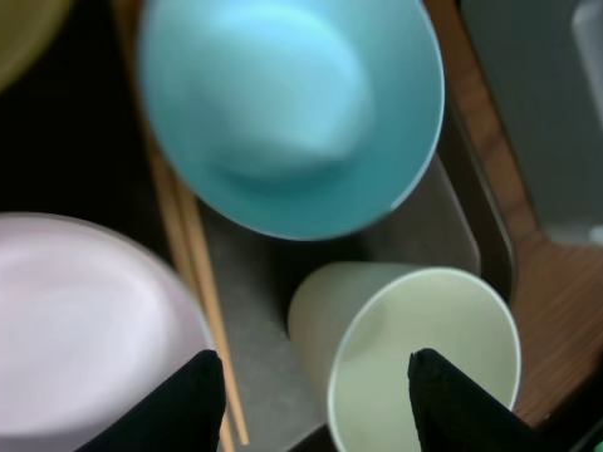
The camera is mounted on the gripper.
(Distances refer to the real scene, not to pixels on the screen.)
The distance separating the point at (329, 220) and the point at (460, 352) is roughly 7.6 centimeters.
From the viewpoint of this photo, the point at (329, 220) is 16.4 centimeters away.
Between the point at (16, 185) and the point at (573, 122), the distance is 25.8 centimeters.
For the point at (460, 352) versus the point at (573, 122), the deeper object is the point at (573, 122).
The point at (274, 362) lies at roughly 20.5 centimeters from the camera.
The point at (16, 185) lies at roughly 16.7 centimeters from the camera.
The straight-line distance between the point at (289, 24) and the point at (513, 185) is 16.1 centimeters.
